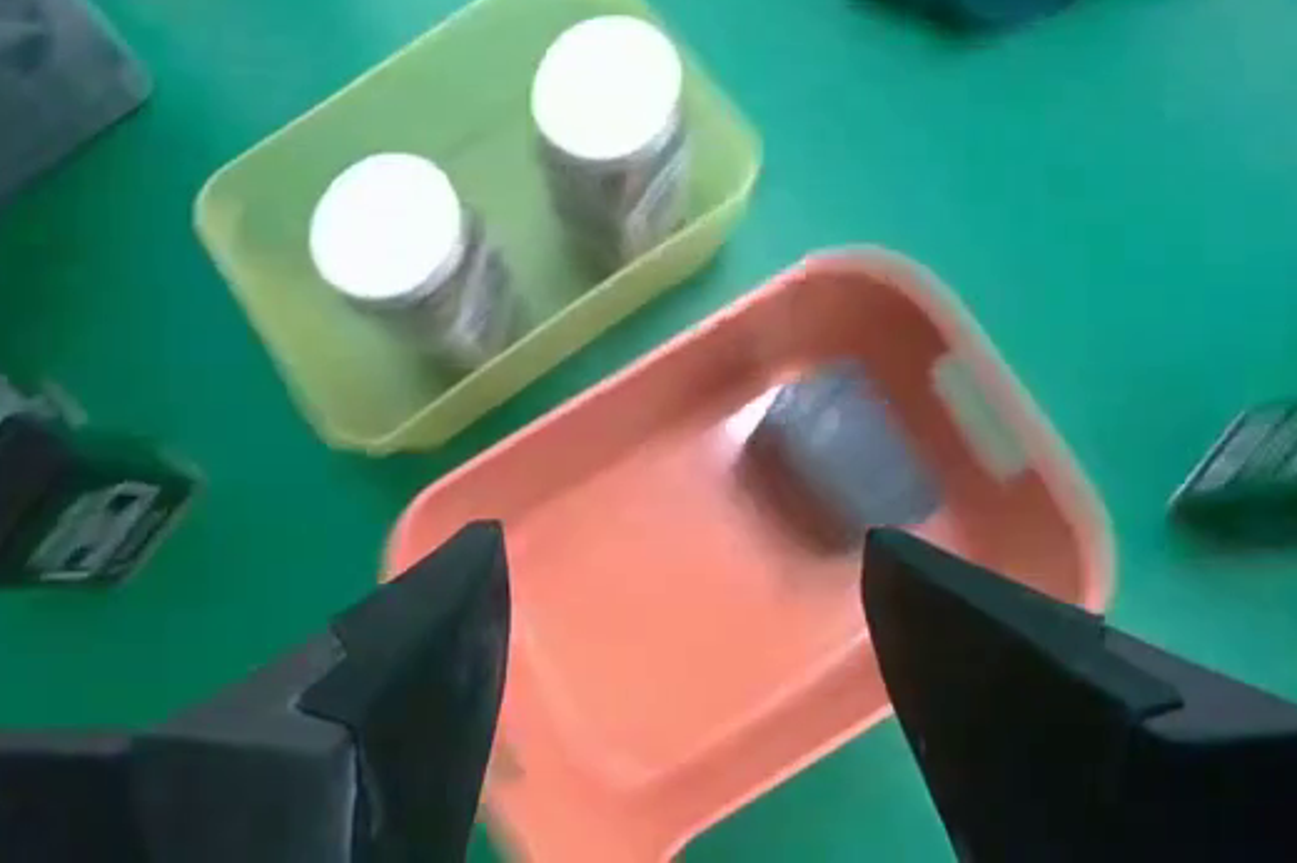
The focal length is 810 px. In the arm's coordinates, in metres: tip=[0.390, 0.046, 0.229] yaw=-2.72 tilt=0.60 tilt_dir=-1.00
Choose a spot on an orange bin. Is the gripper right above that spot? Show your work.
Orange bin: at (554, 564)
Going straight down, the gripper lands at: (695, 591)
Error right in the picture ~ -0.058 m
Error up in the picture ~ 0.011 m
Picture right, in the arm's axes = (cos(yaw), sin(yaw)) = (cos(-2.72), sin(-2.72)) = (-0.912, -0.409)
Picture up, in the arm's axes = (-sin(yaw), cos(yaw)) = (0.409, -0.912)
Move = error right * picture right + error up * picture up = -0.058 * (-0.912, -0.409) + 0.011 * (0.409, -0.912) = (0.057, 0.014) m
Goal = tip + move = (0.390, 0.046) + (0.057, 0.014) = (0.447, 0.060) m
Distance to move = sqrt(0.057**2 + 0.014**2) = 0.059 m
Lined up (within 0.02 m)? 0.059 >= 0.02, so no
